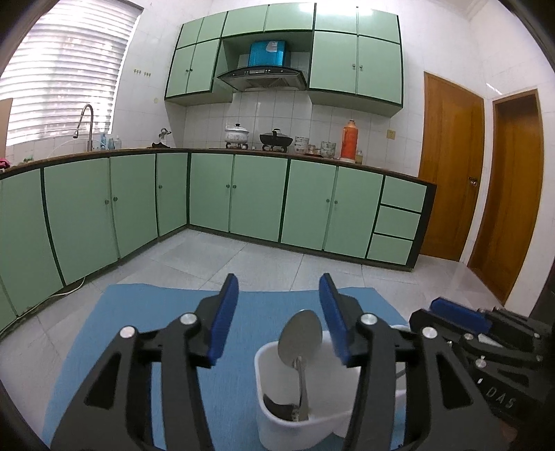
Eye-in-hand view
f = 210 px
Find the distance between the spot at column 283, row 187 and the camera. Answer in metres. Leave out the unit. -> 1.652
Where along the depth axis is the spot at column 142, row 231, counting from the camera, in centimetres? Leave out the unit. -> 137.5
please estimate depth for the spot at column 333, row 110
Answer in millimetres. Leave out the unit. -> 1841
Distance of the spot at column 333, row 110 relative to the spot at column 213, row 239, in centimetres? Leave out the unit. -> 169.0
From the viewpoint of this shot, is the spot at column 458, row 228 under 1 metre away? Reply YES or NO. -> NO
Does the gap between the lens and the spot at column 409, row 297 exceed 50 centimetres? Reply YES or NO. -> YES
